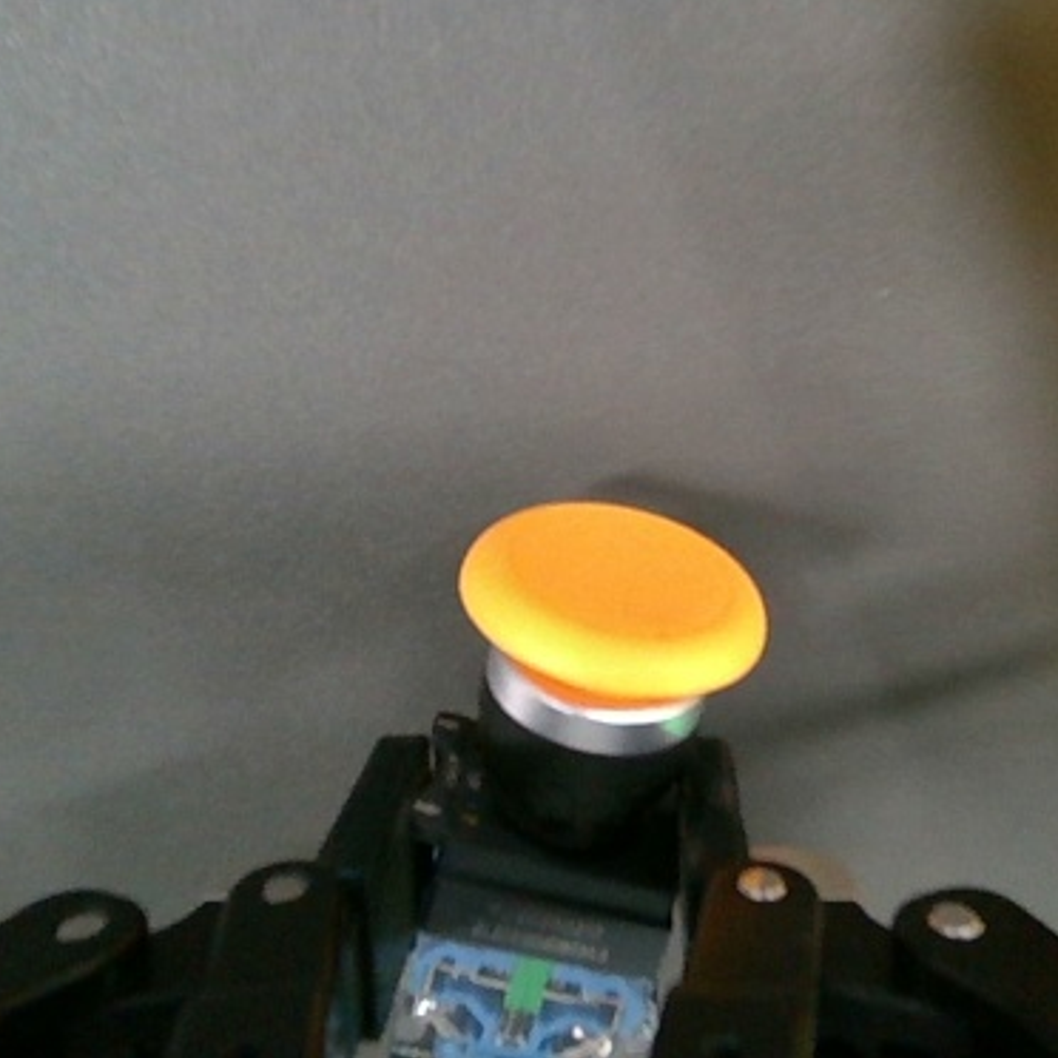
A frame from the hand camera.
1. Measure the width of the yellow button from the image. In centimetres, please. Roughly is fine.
4
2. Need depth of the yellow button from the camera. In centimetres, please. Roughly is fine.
14
